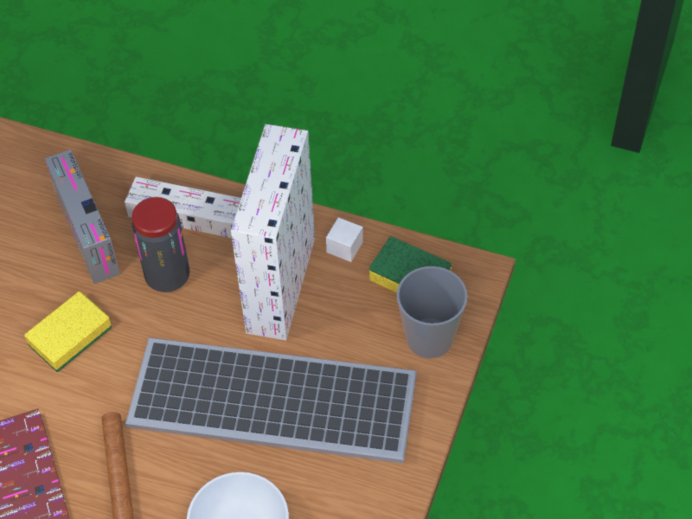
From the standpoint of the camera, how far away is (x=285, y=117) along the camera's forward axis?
3153 mm

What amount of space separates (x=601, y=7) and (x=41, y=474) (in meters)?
2.012

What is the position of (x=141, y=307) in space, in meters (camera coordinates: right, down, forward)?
(-0.277, 0.065, 1.940)

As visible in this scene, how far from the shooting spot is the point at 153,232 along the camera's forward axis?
6.021 ft

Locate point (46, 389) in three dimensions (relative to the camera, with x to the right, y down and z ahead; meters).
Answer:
(-0.392, 0.170, 1.870)

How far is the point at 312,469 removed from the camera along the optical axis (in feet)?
5.898

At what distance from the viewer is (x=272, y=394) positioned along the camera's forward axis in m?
1.844

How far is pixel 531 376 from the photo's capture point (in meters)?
2.770

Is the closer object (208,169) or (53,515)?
(53,515)

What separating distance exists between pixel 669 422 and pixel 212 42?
1.352 meters

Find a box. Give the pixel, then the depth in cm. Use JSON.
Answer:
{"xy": [274, 231], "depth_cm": 171.6}

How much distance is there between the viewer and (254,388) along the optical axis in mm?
1845

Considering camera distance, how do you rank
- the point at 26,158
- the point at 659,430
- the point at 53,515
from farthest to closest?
the point at 659,430
the point at 26,158
the point at 53,515

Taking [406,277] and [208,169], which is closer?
[406,277]

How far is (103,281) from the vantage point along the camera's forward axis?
6.446 feet

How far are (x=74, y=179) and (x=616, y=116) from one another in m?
1.537

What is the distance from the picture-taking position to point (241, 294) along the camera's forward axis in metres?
1.833

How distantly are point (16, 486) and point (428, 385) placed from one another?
53.7cm

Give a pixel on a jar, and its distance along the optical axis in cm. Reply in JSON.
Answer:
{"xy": [160, 244], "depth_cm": 185.4}
